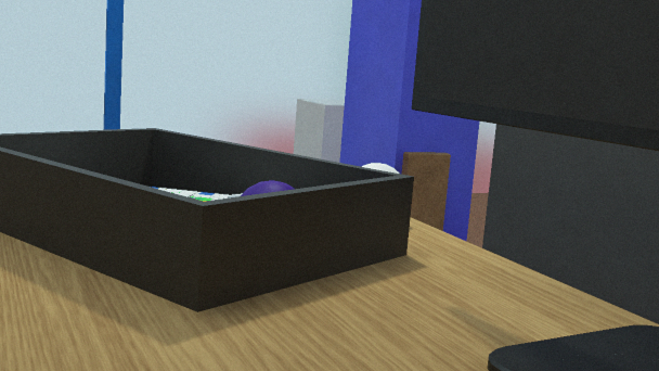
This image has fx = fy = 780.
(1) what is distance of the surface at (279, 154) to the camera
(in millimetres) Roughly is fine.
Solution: approximately 812 millimeters
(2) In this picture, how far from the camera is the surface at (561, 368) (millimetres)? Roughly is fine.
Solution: approximately 463 millimeters
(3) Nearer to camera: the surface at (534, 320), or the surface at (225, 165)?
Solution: the surface at (534, 320)
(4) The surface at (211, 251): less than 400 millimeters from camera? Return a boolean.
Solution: false
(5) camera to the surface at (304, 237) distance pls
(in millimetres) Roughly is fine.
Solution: approximately 612 millimeters
